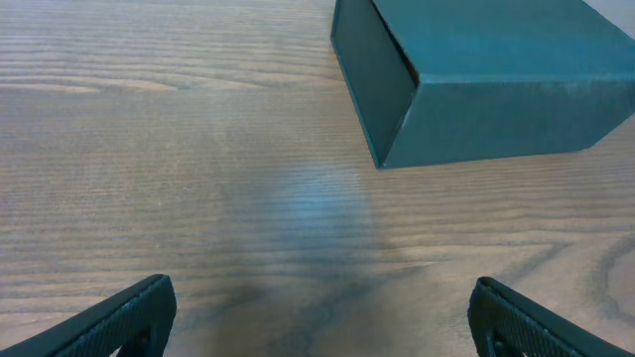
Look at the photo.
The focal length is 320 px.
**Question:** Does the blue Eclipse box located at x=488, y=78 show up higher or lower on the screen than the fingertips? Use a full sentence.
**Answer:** The blue Eclipse box located at x=488, y=78 is higher in the picture.

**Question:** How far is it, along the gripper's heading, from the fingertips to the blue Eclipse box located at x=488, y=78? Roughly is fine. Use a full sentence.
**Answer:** The approach-axis offset between the TCP and the blue Eclipse box is 13 centimeters.

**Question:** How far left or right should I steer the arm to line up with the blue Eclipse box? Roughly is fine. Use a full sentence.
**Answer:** The TCP must translate sideways to align with the blue Eclipse box, by 10 centimeters to the right.

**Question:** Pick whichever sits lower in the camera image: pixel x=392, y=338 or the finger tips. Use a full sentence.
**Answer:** In the camera image, pixel x=392, y=338 appears lower than the finger tips.

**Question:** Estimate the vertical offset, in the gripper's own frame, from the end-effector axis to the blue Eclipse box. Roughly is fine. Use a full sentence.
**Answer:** Viewed through the wrist-mounted camera, the blue Eclipse box is displaced vertically from the gripper's boresight by 4 centimeters up.

